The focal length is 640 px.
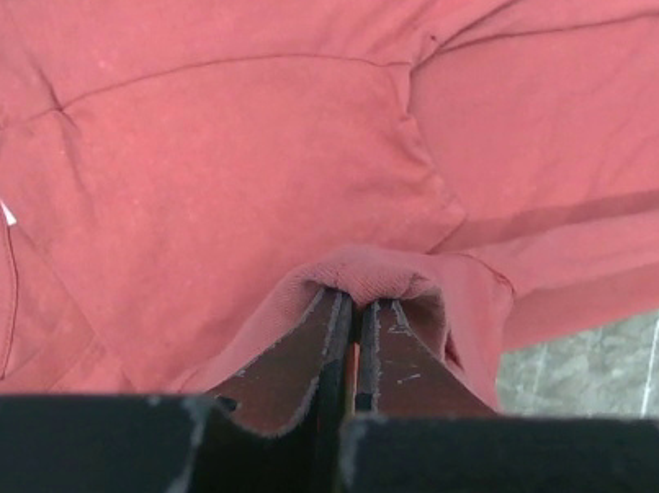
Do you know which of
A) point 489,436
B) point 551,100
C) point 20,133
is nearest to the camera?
point 489,436

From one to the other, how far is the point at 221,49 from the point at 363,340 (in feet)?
0.841

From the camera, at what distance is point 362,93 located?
13.41 inches

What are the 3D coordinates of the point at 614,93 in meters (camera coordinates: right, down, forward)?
(0.176, -0.095, 0.377)

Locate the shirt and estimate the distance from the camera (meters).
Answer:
[409, 131], 0.344 meters

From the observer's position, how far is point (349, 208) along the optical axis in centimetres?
34.2

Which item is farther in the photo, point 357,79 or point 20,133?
point 357,79

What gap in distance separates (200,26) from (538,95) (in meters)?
0.195

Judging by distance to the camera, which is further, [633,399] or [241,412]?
[633,399]

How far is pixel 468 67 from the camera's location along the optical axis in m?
0.357

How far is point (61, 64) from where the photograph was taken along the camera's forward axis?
12.35 inches

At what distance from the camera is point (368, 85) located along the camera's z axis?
1.118ft

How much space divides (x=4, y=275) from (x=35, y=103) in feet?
0.268

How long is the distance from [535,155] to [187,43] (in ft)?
0.669

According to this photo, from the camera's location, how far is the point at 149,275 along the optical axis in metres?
0.325

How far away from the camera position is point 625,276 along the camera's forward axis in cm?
38.1

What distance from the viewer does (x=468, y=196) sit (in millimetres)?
360

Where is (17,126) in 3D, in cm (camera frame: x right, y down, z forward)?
(-14.3, -5.6, 30.5)
